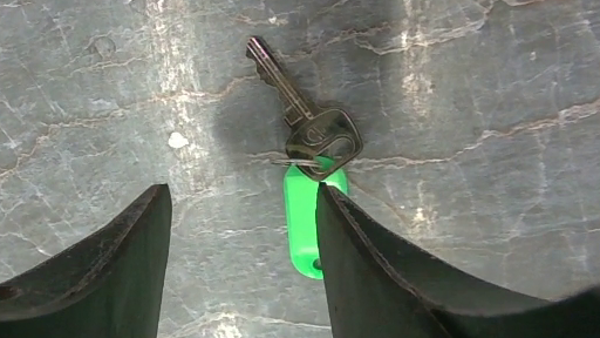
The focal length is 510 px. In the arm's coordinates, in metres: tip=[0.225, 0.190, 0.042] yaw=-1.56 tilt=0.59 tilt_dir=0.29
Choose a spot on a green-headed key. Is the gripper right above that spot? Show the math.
Green-headed key: pixel (302, 225)
Going straight down, the gripper lands at: (260, 160)
Error right in the image ~ 0.017 m
Error up in the image ~ -0.023 m
Image right, in the arm's axes = (cos(yaw), sin(yaw)) = (cos(-1.56), sin(-1.56)) = (0.011, -1.000)
Image up, in the arm's axes = (-sin(yaw), cos(yaw)) = (1.000, 0.011)
Move = error right * image right + error up * image up = 0.017 * (0.011, -1.000) + (-0.023) * (1.000, 0.011) = (-0.023, -0.017) m
Target = tip + move = (0.225, 0.190) + (-0.023, -0.017) = (0.202, 0.173) m
Length of the move = sqrt((-0.023)**2 + (-0.017)**2) = 0.029 m
Lined up (within 0.02 m)? 0.029 >= 0.02, so no
